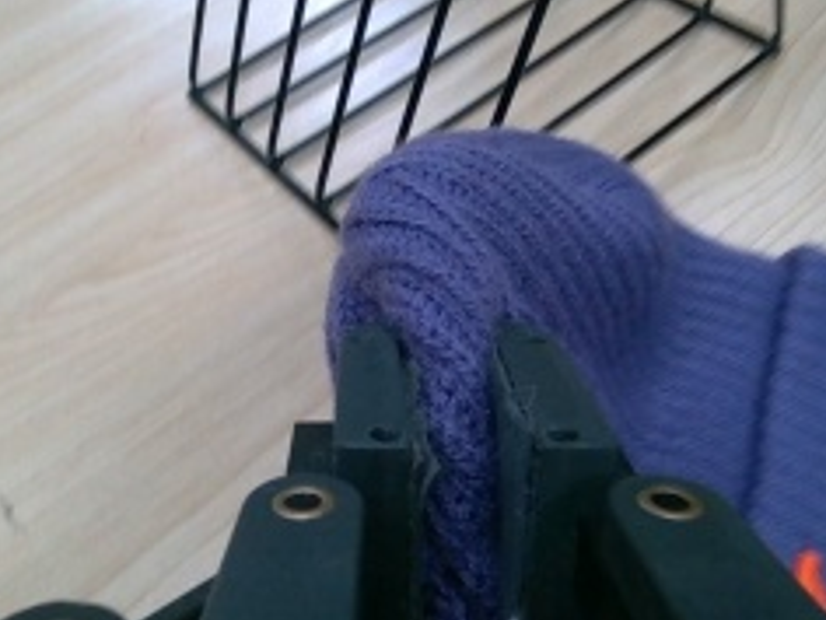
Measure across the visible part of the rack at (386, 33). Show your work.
Real span ~ 23.7 cm
Edge pixels: (190, 71), (750, 71)
Span in pixels = 750 - 190 = 560 px
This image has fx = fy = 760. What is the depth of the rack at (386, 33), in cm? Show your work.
Distance from the camera = focal length * real span / span in pixels = 760 * 23.7 / 560 = 32.2 cm
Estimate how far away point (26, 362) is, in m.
0.266
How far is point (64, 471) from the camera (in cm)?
24.2
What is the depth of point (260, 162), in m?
0.306
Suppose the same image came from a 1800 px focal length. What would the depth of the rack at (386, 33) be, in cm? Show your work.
Distance from the camera = focal length * real span / span in pixels = 1800 * 23.7 / 560 = 76.2 cm
